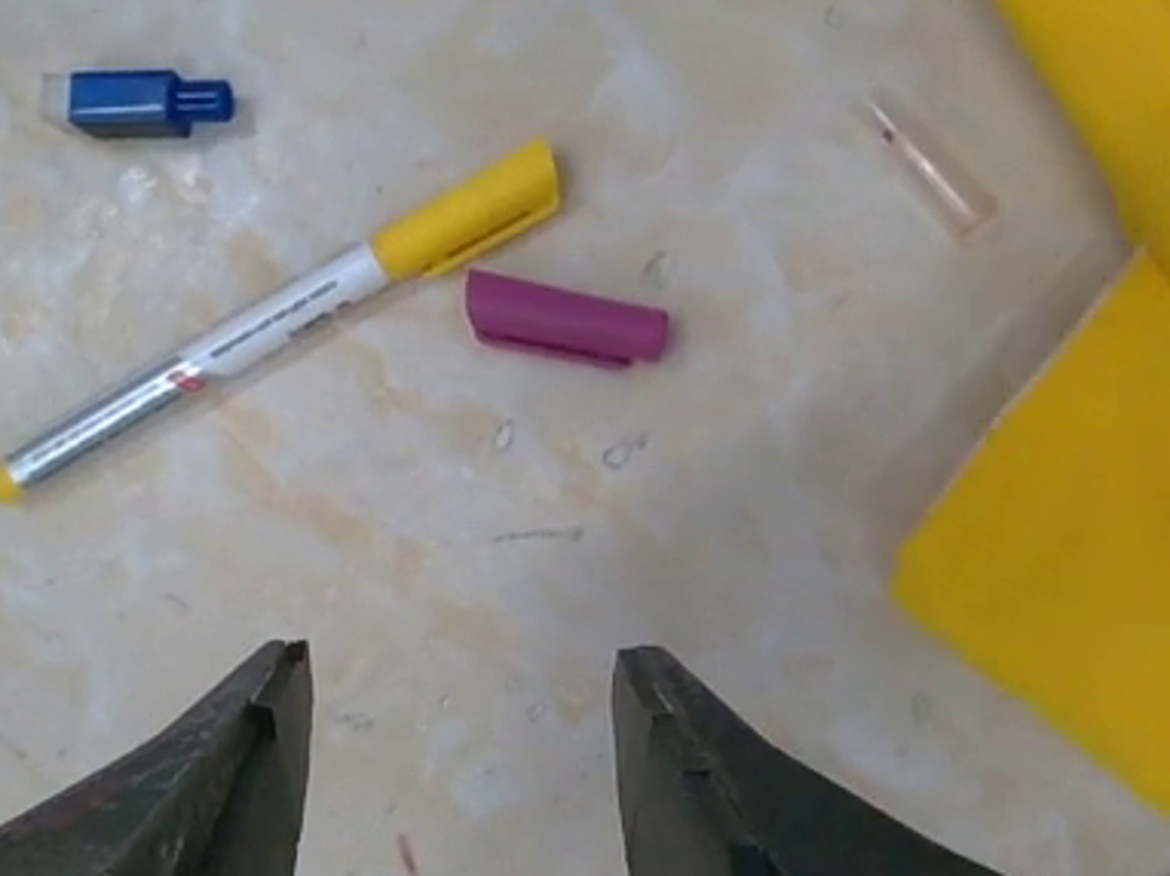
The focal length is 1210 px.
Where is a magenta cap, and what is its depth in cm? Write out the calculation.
Location: (513, 310)
Endpoints: (467, 304), (665, 347)
Apparent size = √((665 - 467)² + (347 - 304)²) = 203 px
Actual size ≈ 4.1 cm
Distance = focal length · actual size / apparent size = 1210 · 4.1 / 203 = 24.4 cm
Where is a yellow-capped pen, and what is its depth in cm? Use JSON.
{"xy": [513, 194], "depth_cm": 24.3}
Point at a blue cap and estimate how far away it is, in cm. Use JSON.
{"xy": [105, 102], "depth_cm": 25.2}
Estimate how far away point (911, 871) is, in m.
0.07
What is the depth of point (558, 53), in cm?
25.2
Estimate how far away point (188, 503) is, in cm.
26.3
